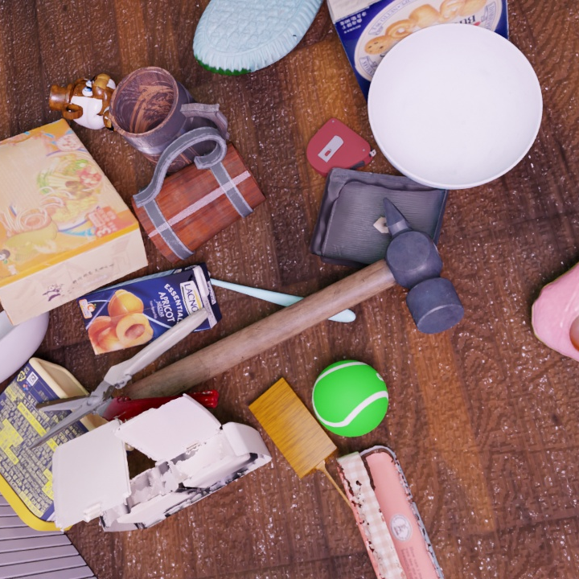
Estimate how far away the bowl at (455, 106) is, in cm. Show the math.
Edges: (367, 106), (542, 106)
Actual size parallel to the image plane ~ 15.5 cm
Size in pixels = 542 - 367 = 175 px
Focal length ~ 740 px
Depth = focal length * actual size / size in pixels = 740 * 15.5 / 175 = 65.5 cm
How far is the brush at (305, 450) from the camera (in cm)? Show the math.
Edges: (265, 391), (351, 506)
Actual size parallel to the image plane ~ 12.9 cm
Size in pixels = sqrt((351 - 265)**2 + (506 - 391)**2) = 144 px
Depth = focal length * actual size / size in pixels = 740 * 12.9 / 144 = 66.3 cm
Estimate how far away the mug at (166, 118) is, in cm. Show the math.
Edges: (116, 87), (210, 150)
Actual size parallel to the image plane ~ 11.4 cm
Size in pixels = sqrt((210 - 116)**2 + (150 - 87)**2) = 113 px
Depth = focal length * actual size / size in pixels = 740 * 11.4 / 113 = 74.7 cm
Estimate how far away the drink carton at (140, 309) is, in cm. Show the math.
Edges: (85, 324), (214, 293)
Actual size parallel to the image plane ~ 13.1 cm
Size in pixels = sqrt((214 - 85)**2 + (324 - 293)**2) = 133 px
Depth = focal length * actual size / size in pixels = 740 * 13.1 / 133 = 72.9 cm
